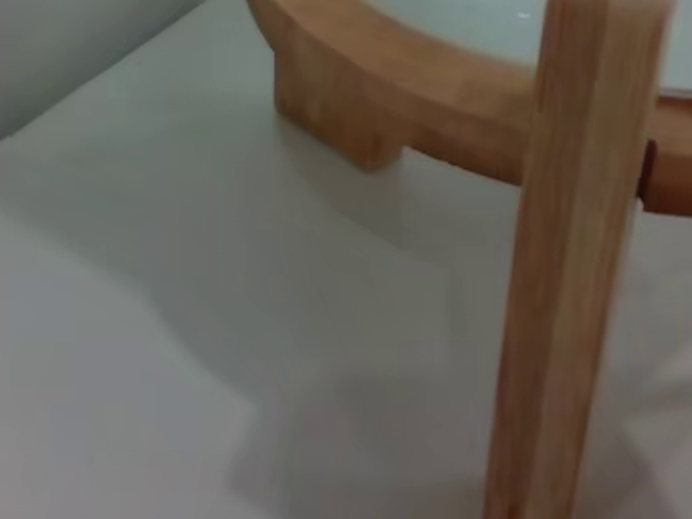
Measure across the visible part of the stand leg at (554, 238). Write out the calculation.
Physical size ≈ 1.4 cm
Opposite edges: (516, 232), (622, 249)
Apparent size = √((622 − 516)² + (249 − 232)²) = 107 px
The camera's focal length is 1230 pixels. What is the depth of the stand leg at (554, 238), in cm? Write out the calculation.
Distance = focal length × physical size / apparent size = 1230 × 1.4 / 107 = 16.1 cm
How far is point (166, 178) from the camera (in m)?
0.335
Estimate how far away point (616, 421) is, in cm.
26.7
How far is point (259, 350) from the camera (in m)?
0.285
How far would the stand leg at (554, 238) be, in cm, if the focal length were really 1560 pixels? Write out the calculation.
Distance = focal length × physical size / apparent size = 1560 × 1.4 / 107 = 20.4 cm
